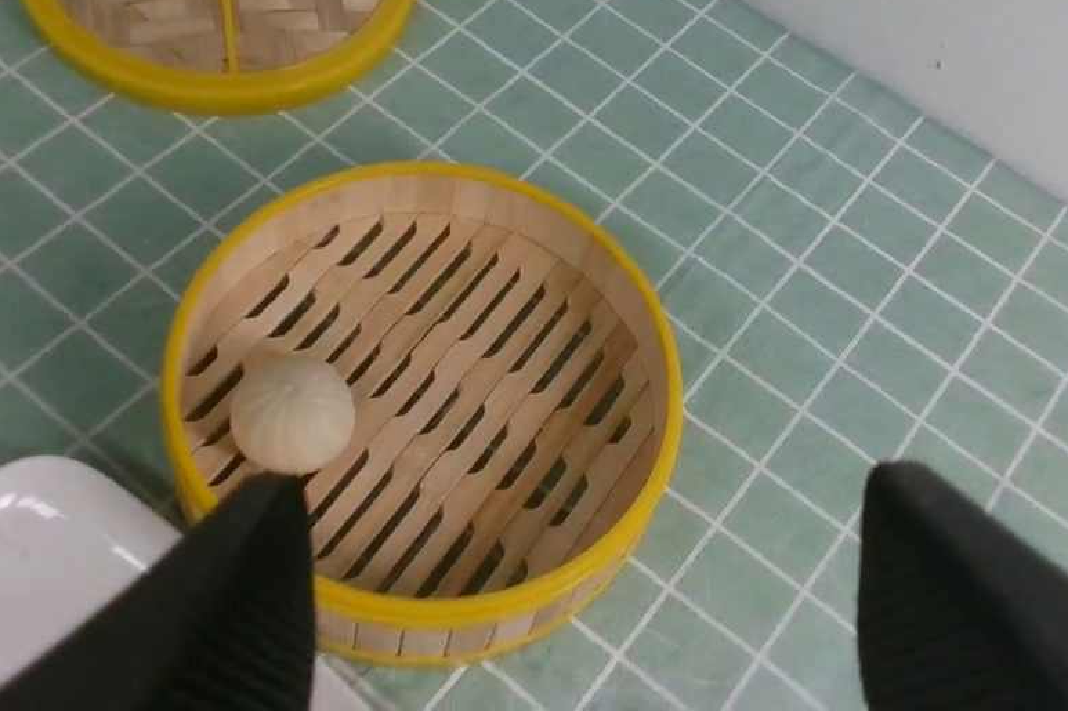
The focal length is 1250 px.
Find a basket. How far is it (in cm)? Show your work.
Location: (416, 271)
Opposite edges: (243, 225), (609, 579)
Size in the image = √((609 - 243)² + (579 - 225)²) = 509 px
Physical size ≈ 22.5 cm
Distance = focal length · physical size / size in the image = 1250 · 22.5 / 509 = 55.3 cm
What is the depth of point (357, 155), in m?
0.68
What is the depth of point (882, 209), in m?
0.71
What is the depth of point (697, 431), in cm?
61.3
